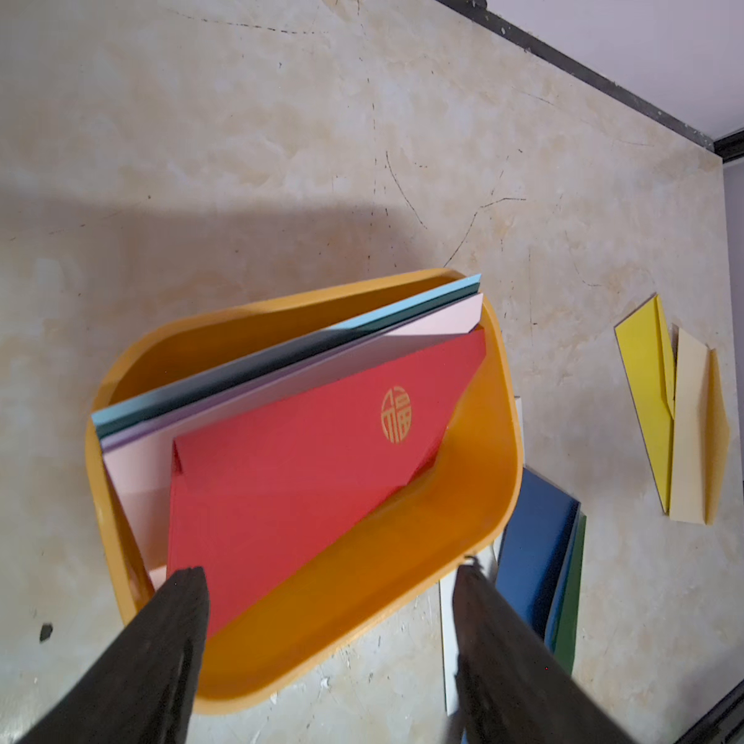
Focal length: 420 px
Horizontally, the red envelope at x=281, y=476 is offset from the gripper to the left.
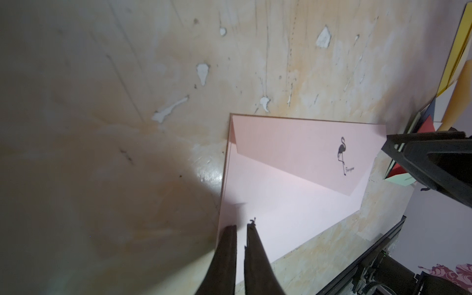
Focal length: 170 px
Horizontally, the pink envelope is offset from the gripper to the right.
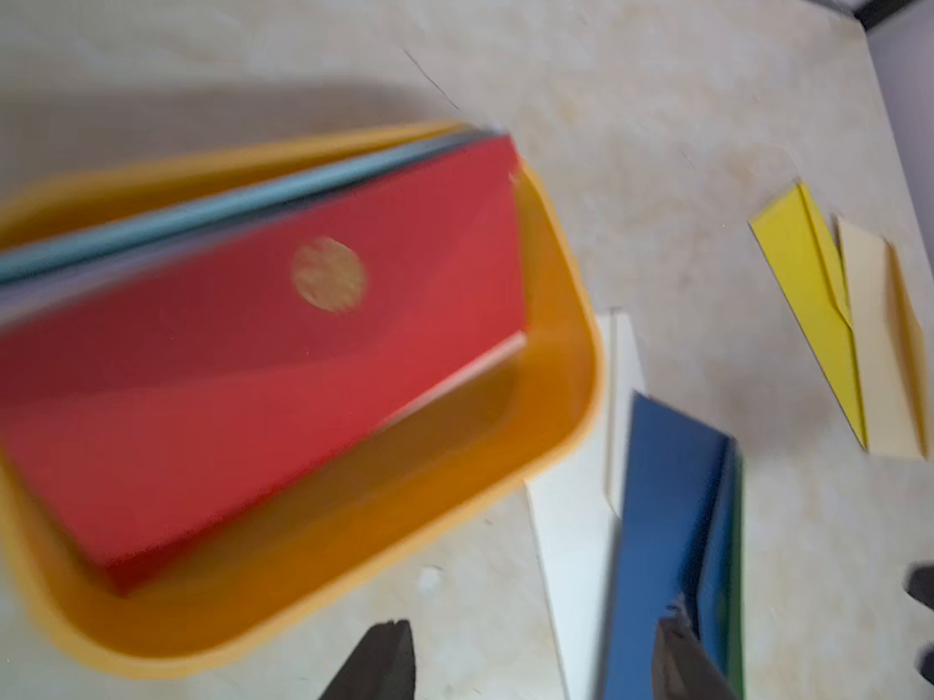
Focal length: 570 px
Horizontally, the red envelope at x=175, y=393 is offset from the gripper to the left.
